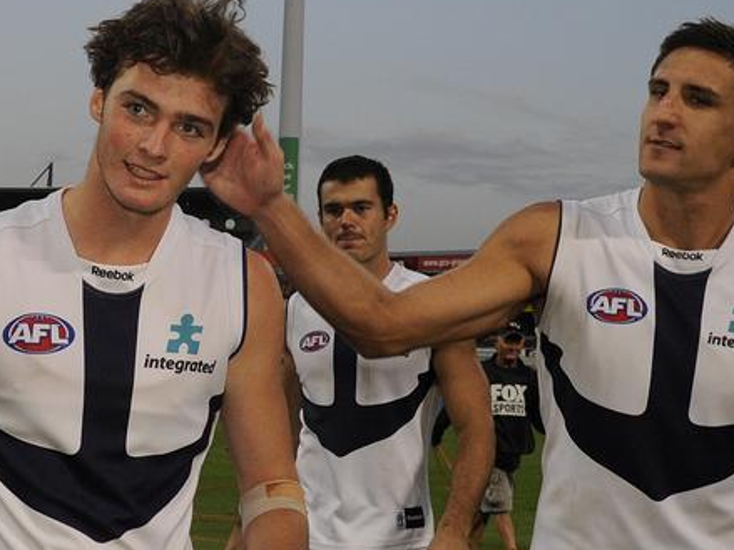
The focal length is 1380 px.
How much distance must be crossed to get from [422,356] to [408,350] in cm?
272

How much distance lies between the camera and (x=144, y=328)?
12.0 ft

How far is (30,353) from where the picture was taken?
350cm

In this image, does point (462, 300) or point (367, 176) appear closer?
point (462, 300)

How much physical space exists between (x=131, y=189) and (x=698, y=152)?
1.66 metres

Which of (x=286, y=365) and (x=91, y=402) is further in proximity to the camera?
(x=286, y=365)

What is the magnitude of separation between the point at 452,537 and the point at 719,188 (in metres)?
2.30

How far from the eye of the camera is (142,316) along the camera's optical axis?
3661 millimetres

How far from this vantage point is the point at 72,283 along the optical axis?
3623 millimetres

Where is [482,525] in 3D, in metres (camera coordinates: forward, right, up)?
(13.45, 1.12, -2.44)

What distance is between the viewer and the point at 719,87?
412 cm

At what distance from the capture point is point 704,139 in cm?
407

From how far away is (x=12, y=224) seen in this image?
364 cm

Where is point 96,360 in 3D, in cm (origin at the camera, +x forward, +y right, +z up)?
(358, -70, -22)

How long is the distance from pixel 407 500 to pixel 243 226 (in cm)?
6268

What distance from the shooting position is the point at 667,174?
4051mm

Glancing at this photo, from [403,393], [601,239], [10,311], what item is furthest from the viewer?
[403,393]

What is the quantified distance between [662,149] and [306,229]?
1102 mm

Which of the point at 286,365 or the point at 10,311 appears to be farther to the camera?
the point at 286,365

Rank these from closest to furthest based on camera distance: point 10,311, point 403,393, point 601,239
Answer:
point 10,311 → point 601,239 → point 403,393

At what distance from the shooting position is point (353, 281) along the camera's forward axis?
3765mm

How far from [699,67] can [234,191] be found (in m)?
1.48

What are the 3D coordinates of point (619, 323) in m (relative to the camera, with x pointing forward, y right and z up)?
(3.99, 0.73, -0.14)
